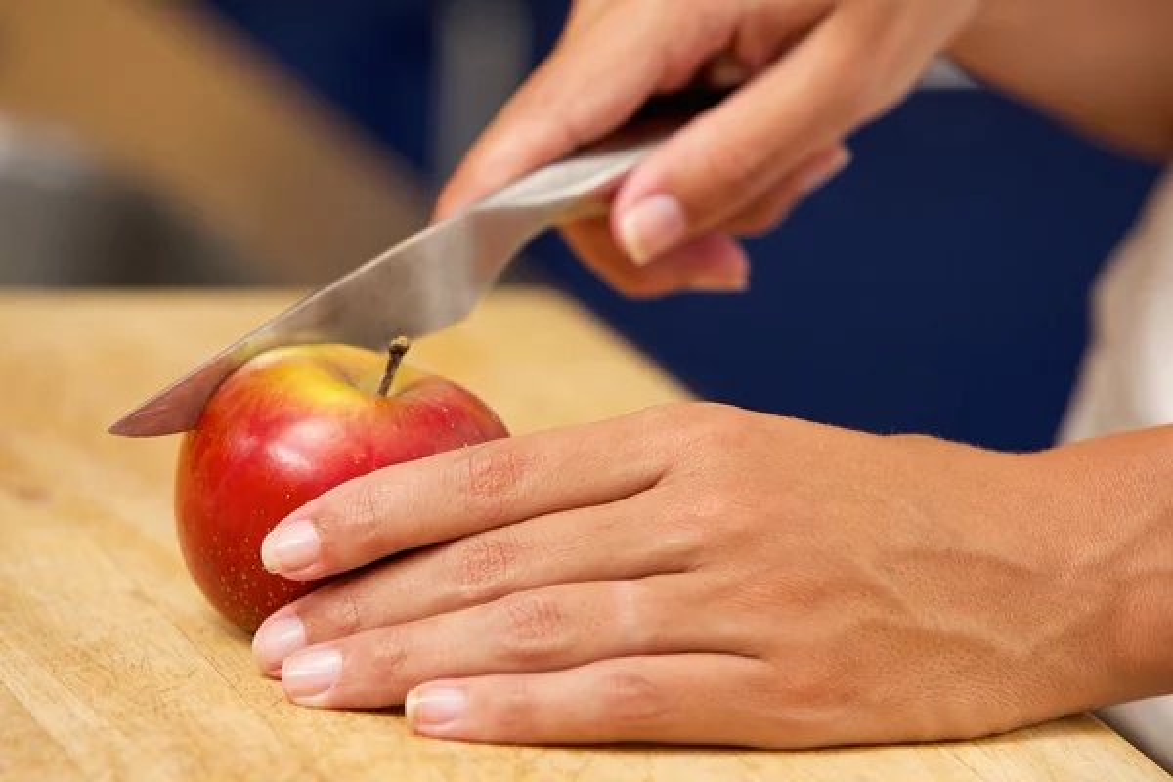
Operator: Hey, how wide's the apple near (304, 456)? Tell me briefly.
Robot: For the apple near (304, 456), the width is 6.3 cm.
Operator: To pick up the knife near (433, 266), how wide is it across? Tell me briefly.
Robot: Edge to edge, the knife near (433, 266) spans 2.3 cm.
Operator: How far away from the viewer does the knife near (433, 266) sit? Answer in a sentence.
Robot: The distance from the camera to the knife near (433, 266) comes out to 57.4 cm.
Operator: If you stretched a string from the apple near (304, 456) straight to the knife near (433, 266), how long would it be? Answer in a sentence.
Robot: As the crow flies, the apple near (304, 456) to the knife near (433, 266) is 8.6 cm.
